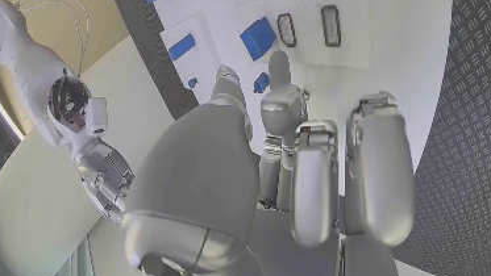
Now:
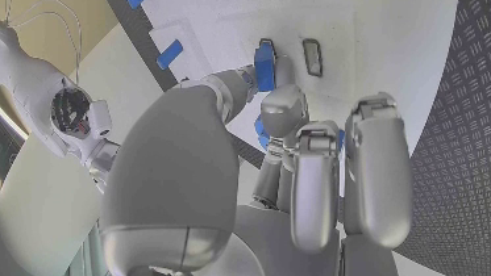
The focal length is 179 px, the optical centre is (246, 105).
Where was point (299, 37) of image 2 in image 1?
[318, 5]
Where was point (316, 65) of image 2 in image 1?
[334, 34]
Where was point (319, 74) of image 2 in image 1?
[337, 43]
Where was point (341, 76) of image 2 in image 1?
[358, 43]
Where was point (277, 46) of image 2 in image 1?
[295, 20]
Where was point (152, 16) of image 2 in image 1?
[165, 16]
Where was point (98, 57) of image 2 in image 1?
[103, 67]
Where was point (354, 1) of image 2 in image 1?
out of view
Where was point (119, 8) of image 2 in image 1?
[130, 13]
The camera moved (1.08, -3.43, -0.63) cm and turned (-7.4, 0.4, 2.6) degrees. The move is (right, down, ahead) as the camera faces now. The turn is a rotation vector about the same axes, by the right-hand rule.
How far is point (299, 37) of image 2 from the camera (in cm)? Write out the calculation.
In image 1: (318, 5)
Lens distortion: too large to triangulate
Depth ≈ 10.8 cm
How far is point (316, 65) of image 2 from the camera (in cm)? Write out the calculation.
In image 1: (334, 34)
Lens distortion: too large to triangulate
Depth ≈ 11.2 cm
